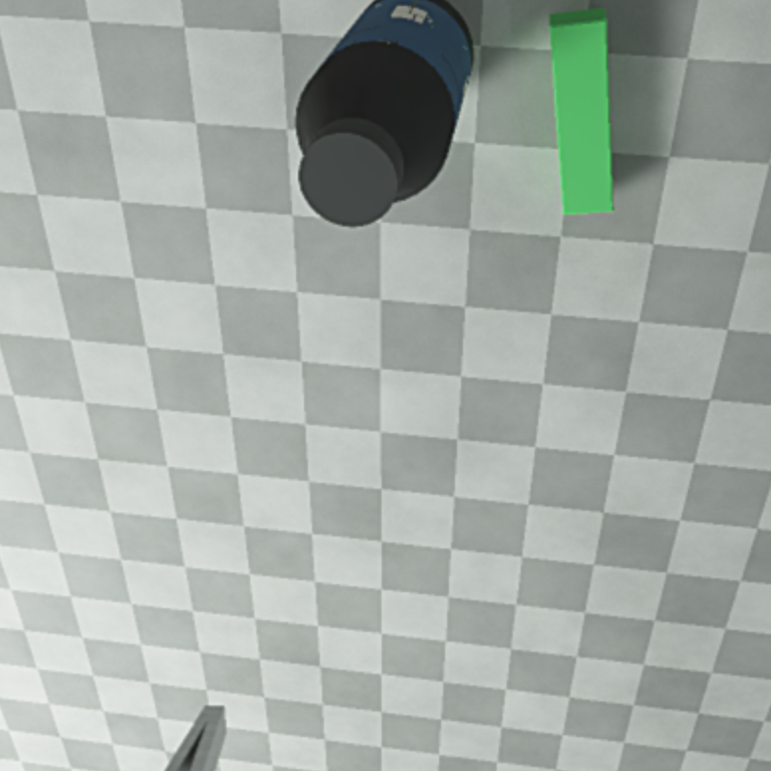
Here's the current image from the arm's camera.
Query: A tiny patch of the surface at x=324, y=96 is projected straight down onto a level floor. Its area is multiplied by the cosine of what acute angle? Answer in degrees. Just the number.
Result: 64
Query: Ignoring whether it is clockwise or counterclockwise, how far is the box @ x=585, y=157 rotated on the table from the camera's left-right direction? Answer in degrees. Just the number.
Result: 80
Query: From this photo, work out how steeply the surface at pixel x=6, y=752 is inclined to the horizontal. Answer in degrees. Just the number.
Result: 0
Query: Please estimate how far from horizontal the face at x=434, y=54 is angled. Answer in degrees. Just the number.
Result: 90
